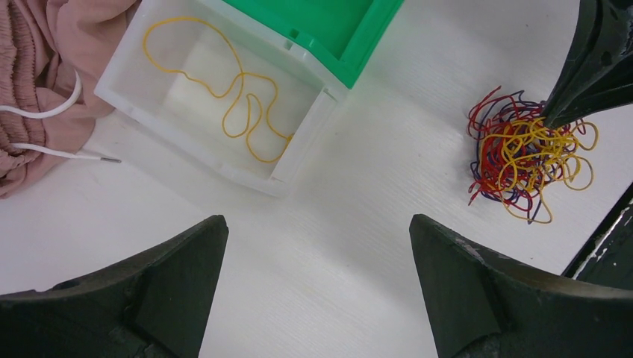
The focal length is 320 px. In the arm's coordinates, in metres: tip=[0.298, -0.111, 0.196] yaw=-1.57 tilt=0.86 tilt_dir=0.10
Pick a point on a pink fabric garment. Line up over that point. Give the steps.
Pink fabric garment: pixel (69, 42)
Going straight down, the gripper lands at: (339, 193)
Error right in the picture ≈ -0.233 m
Error up in the picture ≈ 0.138 m
Picture right, in the arm's axes = (cos(yaw), sin(yaw)) = (cos(-1.57), sin(-1.57)) = (0.001, -1.000)
Picture up, in the arm's axes = (-sin(yaw), cos(yaw)) = (1.000, 0.001)
Move = error right × picture right + error up × picture up = -0.233 × (0.001, -1.000) + 0.138 × (1.000, 0.001) = (0.138, 0.233) m
Goal = tip + move = (0.298, -0.111) + (0.138, 0.233) = (0.436, 0.122) m
Length of the move = √(0.138² + 0.233²) = 0.271 m
Lined up before the move (within 0.02 m)? 0.271 ≥ 0.02, so no
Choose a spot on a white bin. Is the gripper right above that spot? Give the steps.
White bin: pixel (168, 102)
Going straight down, the gripper lands at: (339, 193)
Error right in the picture ≈ -0.180 m
Error up in the picture ≈ 0.098 m
Picture right, in the arm's axes = (cos(yaw), sin(yaw)) = (cos(-1.57), sin(-1.57)) = (0.001, -1.000)
Picture up, in the arm's axes = (-sin(yaw), cos(yaw)) = (1.000, 0.001)
Move = error right × picture right + error up × picture up = -0.180 × (0.001, -1.000) + 0.098 × (1.000, 0.001) = (0.098, 0.180) m
Goal = tip + move = (0.298, -0.111) + (0.098, 0.180) = (0.396, 0.069) m
Length of the move = √(0.098² + 0.180²) = 0.205 m
Lined up (within 0.02 m)? 0.205 ≥ 0.02, so no
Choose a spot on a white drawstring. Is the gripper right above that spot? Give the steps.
White drawstring: pixel (42, 115)
Going straight down, the gripper lands at: (339, 193)
Error right in the picture ≈ -0.269 m
Error up in the picture ≈ 0.077 m
Picture right, in the arm's axes = (cos(yaw), sin(yaw)) = (cos(-1.57), sin(-1.57)) = (0.001, -1.000)
Picture up, in the arm's axes = (-sin(yaw), cos(yaw)) = (1.000, 0.001)
Move = error right × picture right + error up × picture up = -0.269 × (0.001, -1.000) + 0.077 × (1.000, 0.001) = (0.077, 0.269) m
Goal = tip + move = (0.298, -0.111) + (0.077, 0.269) = (0.375, 0.158) m
Length of the move = √(0.077² + 0.269²) = 0.280 m
Lined up (within 0.02 m)? 0.280 ≥ 0.02, so no
